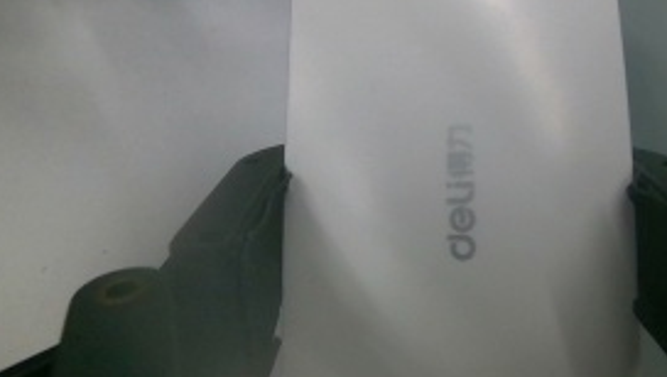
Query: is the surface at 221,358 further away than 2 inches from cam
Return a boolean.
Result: true
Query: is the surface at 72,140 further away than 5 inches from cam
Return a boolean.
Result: true
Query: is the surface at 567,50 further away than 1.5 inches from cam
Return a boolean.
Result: true
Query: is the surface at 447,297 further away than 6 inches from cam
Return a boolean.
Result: false
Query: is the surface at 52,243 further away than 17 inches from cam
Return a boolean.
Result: false
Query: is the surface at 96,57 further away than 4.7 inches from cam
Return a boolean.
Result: true
